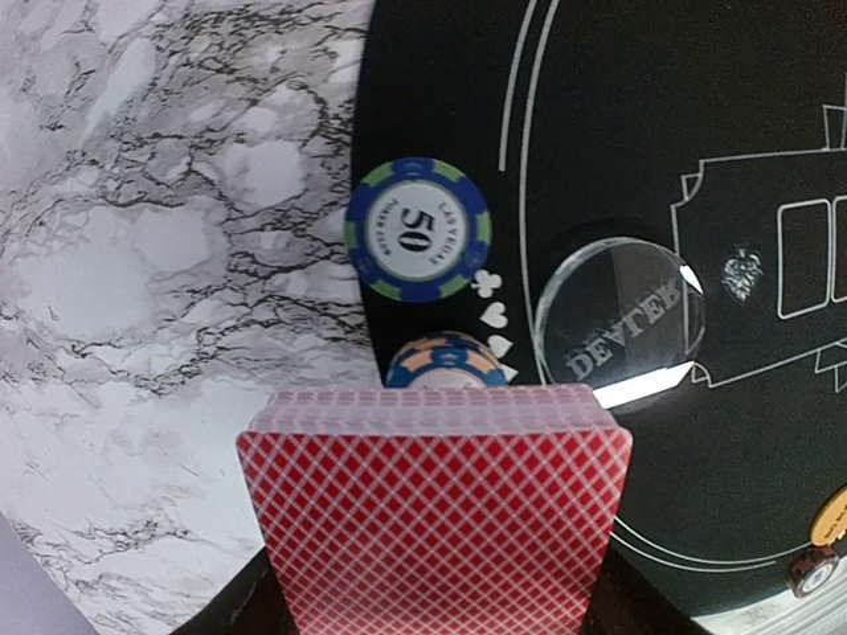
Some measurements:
the blue disc near <418, 218> vs the pink card closest ... pink card
